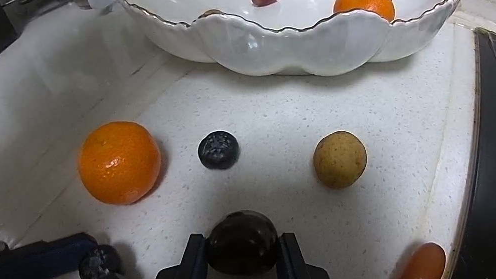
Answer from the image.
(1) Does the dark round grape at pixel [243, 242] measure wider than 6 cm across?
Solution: no
